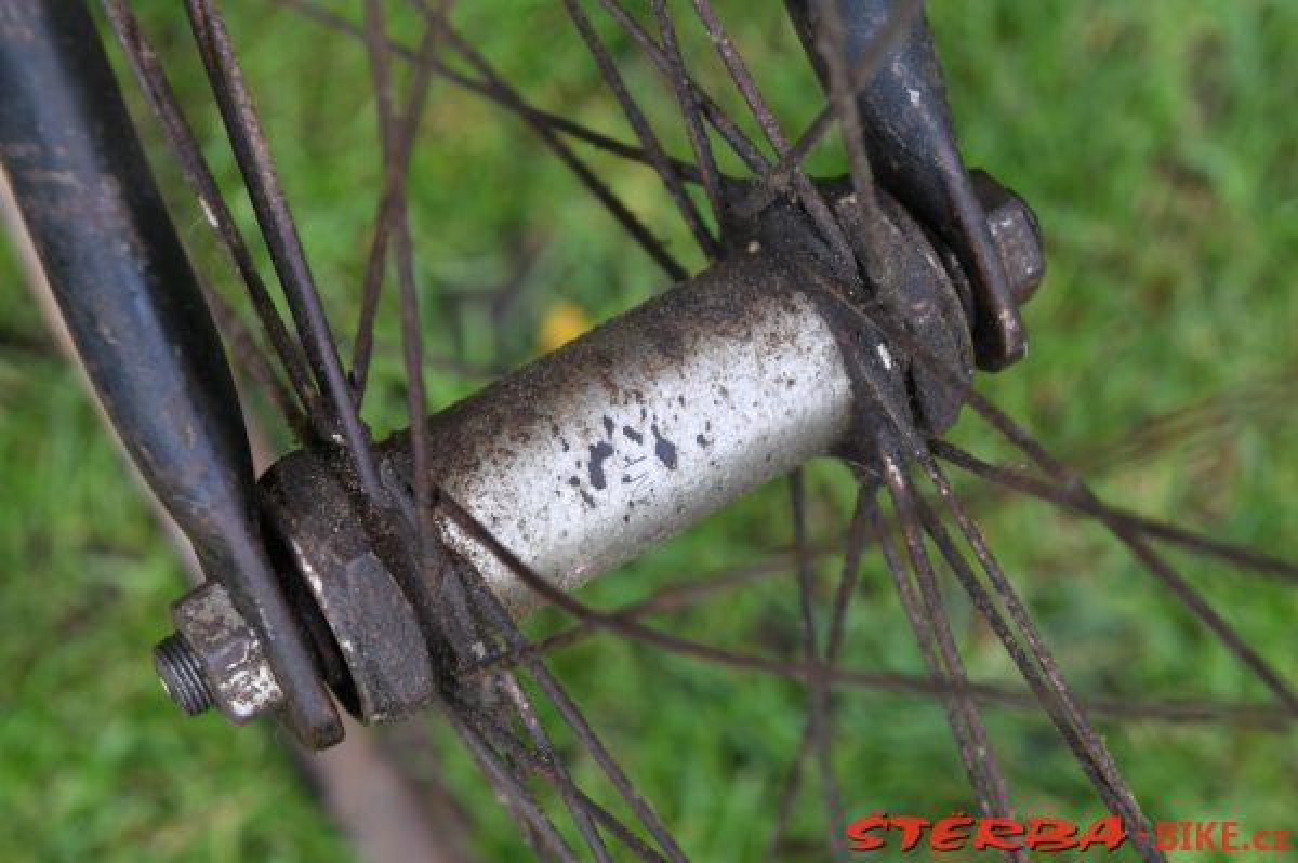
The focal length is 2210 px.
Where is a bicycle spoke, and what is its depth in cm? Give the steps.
Location: (390, 191)
Endpoints: (360, 403), (429, 27)
Span in the image = √((429 - 360)² + (403 - 27)²) = 382 px
Physical span ≈ 4.1 cm
Distance = focal length × physical span / span in the image = 2210 × 4.1 / 382 = 23.7 cm
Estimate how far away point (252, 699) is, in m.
0.27
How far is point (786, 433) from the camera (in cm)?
28.5
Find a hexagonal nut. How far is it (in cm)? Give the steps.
Location: (347, 591)
Endpoints: (284, 457), (405, 714)
Span in the image = √((405 - 284)² + (714 - 457)²) = 284 px
Physical span ≈ 3.4 cm
Distance = focal length × physical span / span in the image = 2210 × 3.4 / 284 = 26.5 cm
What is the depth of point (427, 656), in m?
0.27
